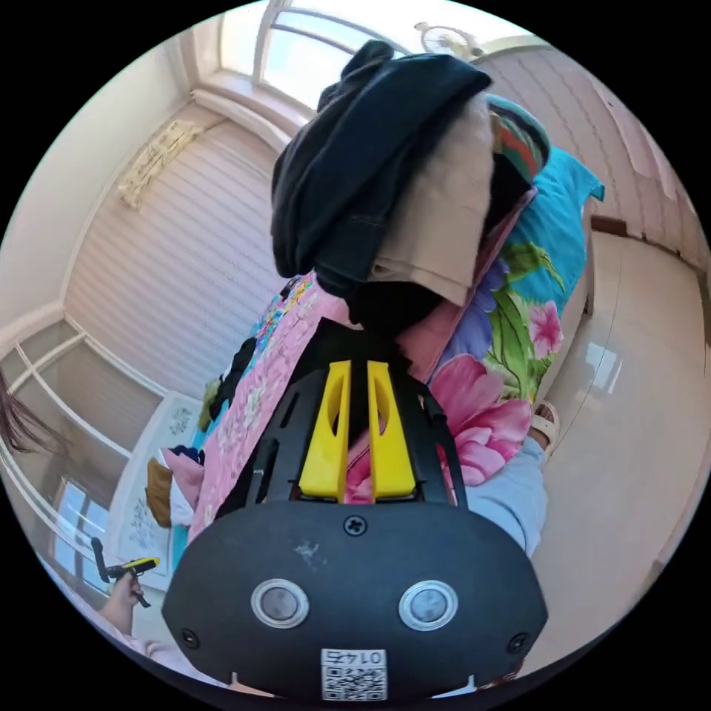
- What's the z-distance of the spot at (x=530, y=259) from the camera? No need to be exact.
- 21 cm, roughly.
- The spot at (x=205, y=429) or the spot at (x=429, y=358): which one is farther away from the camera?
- Farther: the spot at (x=205, y=429)
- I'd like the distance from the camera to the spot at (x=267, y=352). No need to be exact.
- I'd estimate 90 cm.
